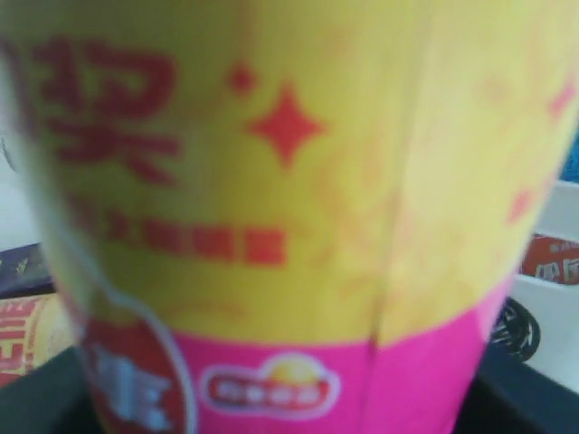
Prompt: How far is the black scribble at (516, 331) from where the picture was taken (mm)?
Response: About 206 mm

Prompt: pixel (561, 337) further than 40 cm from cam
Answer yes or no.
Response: No

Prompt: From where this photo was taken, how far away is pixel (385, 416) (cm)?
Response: About 6.0 cm

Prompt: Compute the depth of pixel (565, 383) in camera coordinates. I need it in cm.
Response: About 21.8 cm

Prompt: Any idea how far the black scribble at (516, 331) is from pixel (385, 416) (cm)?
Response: About 17.5 cm

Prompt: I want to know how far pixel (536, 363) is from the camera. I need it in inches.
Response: About 8.5 in

